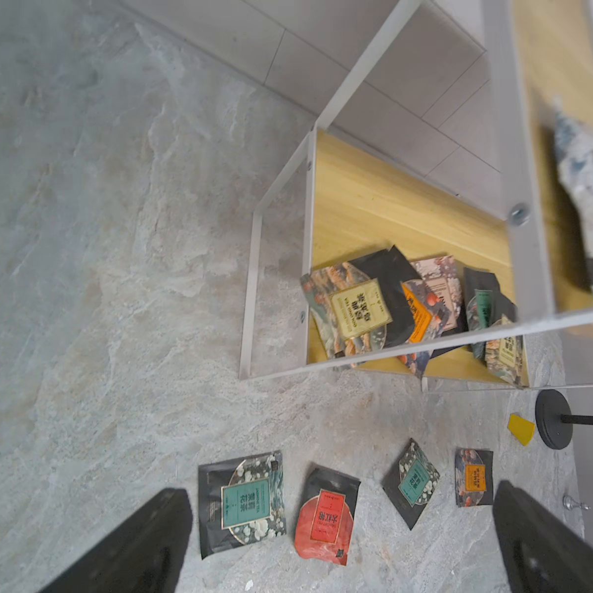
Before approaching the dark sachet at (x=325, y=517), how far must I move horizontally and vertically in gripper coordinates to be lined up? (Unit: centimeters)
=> You'd move 2.1 centimeters left and 28.3 centimeters down.
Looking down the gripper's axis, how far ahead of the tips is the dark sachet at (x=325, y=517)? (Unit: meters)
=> That'd be 0.179 meters.
